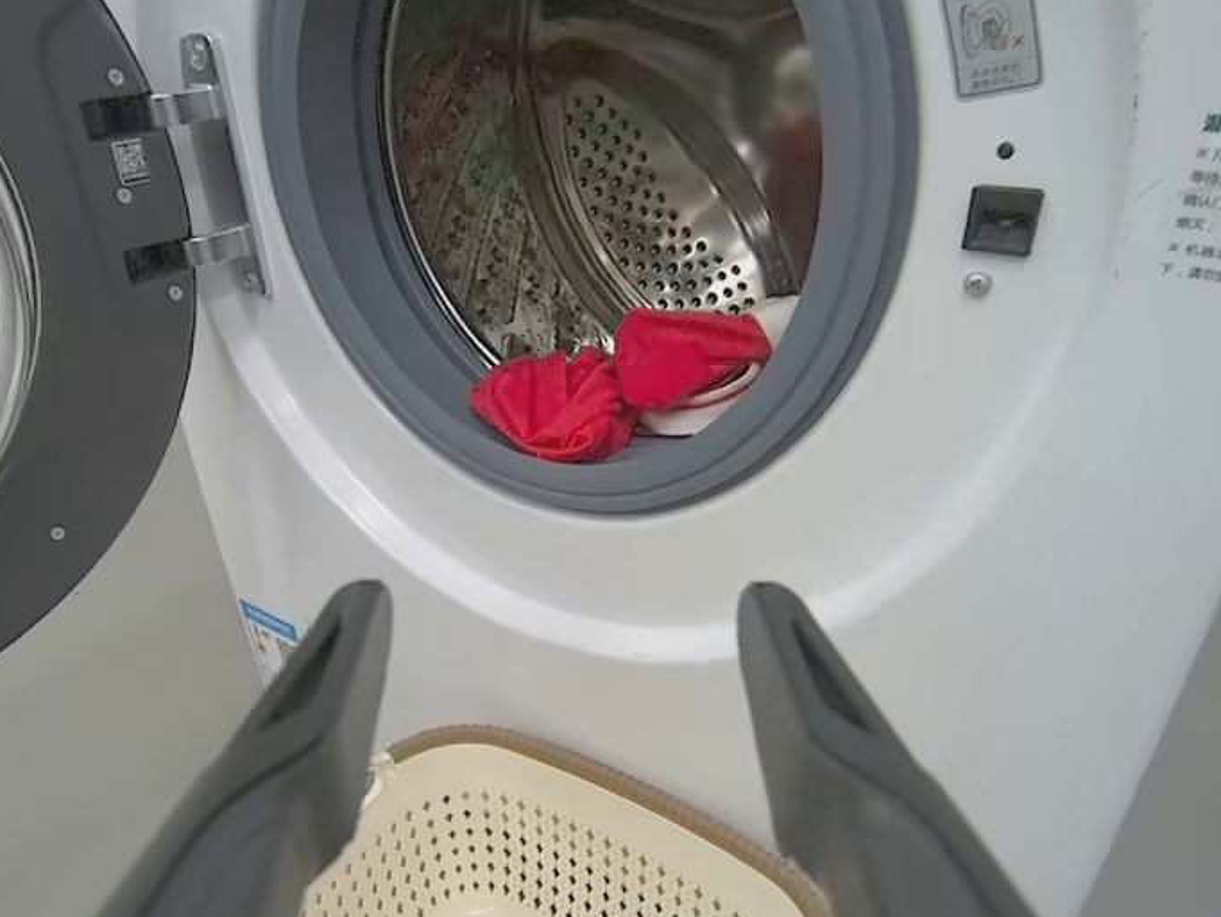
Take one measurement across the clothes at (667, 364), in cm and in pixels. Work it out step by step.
Physical span ≈ 14.7 cm
Edge pixels: (500, 431), (761, 328)
Apparent span = √((761 − 500)² + (431 − 328)²) = 281 px
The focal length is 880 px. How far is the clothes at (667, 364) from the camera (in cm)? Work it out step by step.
Depth = focal length × physical span ÷ apparent span = 880 × 14.7 ÷ 281 = 46.0 cm
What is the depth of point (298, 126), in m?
0.453
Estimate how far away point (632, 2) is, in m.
0.626
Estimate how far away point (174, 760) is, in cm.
69.5
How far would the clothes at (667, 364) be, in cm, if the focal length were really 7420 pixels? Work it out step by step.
Depth = focal length × physical span ÷ apparent span = 7420 × 14.7 ÷ 281 = 388.2 cm
